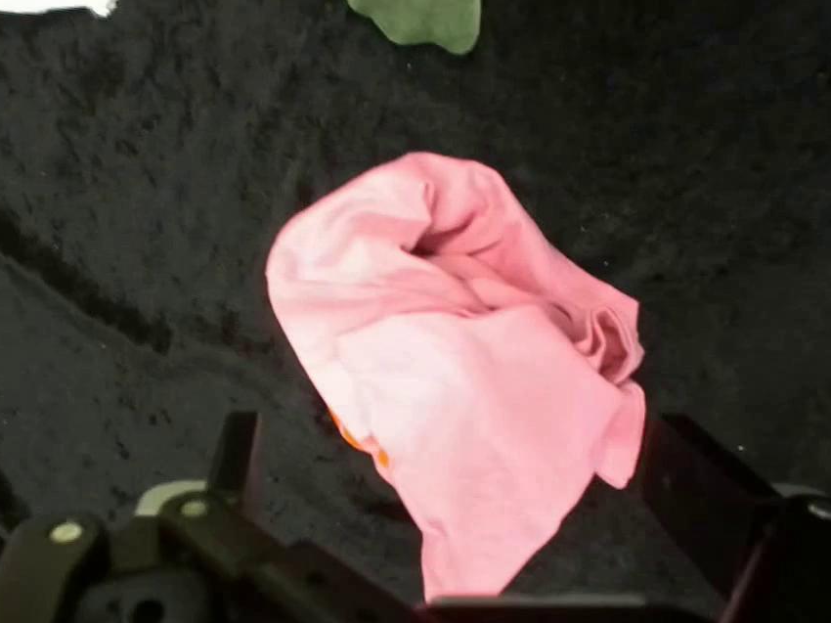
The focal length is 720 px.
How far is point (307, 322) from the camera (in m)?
0.313
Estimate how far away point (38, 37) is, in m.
0.382
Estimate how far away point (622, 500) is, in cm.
32.8
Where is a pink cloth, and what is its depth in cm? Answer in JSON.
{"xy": [461, 337], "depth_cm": 27.1}
